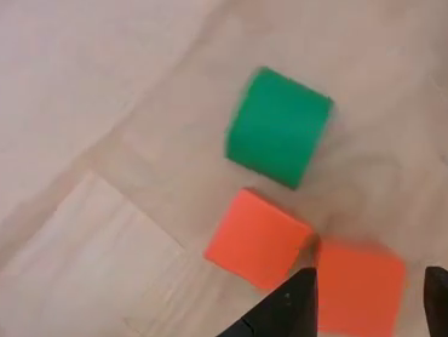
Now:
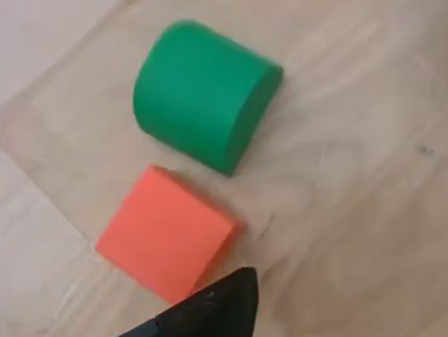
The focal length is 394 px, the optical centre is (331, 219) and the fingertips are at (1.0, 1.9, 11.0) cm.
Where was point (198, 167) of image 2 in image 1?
[269, 182]
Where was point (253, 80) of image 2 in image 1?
[318, 113]
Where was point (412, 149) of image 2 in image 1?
[433, 160]
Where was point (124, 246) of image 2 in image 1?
[226, 251]
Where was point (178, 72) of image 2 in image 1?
[265, 113]
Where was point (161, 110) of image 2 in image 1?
[249, 143]
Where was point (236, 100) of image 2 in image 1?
[307, 130]
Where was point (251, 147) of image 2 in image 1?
[310, 165]
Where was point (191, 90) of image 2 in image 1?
[276, 128]
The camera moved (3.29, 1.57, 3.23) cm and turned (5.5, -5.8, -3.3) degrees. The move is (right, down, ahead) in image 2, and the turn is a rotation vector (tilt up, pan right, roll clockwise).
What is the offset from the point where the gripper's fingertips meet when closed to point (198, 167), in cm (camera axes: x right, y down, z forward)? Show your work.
Match in image 1: (269, 182)
Lens distortion: small
With the camera's turn undone = (269, 182) rotated by (-5.5, 5.8, 3.3) degrees = (311, 218)
Shift in x = 311 - 198 = 113 px
Pixels from centre = 311 - 331 = -20 px
Depth = (focal length * move right - pixels from centre * move ahead) / shift = (394 * 3.29 - (-20) * 3.23) / 113 = (1296.26 - (-64.6)) / 113 = 1360.86 / 113 = 12.0 cm
Right of the camera = (x - centre x) * depth / focal length = (198 - 331) * 12.0 / 394 = -4.1 cm
Down from the camera = (y - centre y) * depth / focal length = (167 - 219) * 12.0 / 394 = -1.6 cm
Offset = (right, down, depth) - fingertips = (-4.1, -1.6, 12.0) - (1.0, 1.9, 11.0) = (-5.1, -3.5, 1.0) cm
Would the fingertips close on that exact spot? no
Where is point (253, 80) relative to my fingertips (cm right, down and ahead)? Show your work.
Match in image 1: (318, 113)
Lens distortion: small
With the camera's turn undone = (318, 113) rotated by (-5.5, 5.8, 3.3) degrees = (363, 153)
Shift in x = 363 - 253 = 110 px
Pixels from centre = 363 - 331 = 32 px
Depth = (focal length * move right - pixels from centre * move ahead) / shift = (394 * 3.29 - 32 * 3.23) / 110 = (1296.26 - 103.36) / 110 = 1192.9 / 110 = 10.8 cm
Right of the camera = (x - centre x) * depth / focal length = (253 - 331) * 10.8 / 394 = -2.1 cm
Down from the camera = (y - centre y) * depth / focal length = (80 - 219) * 10.8 / 394 = -3.8 cm
Offset = (right, down, depth) - fingertips = (-2.1, -3.8, 10.8) - (1.0, 1.9, 11.0) = (-3.1, -5.7, -0.2) cm
Would the fingertips close on that exact spot? no
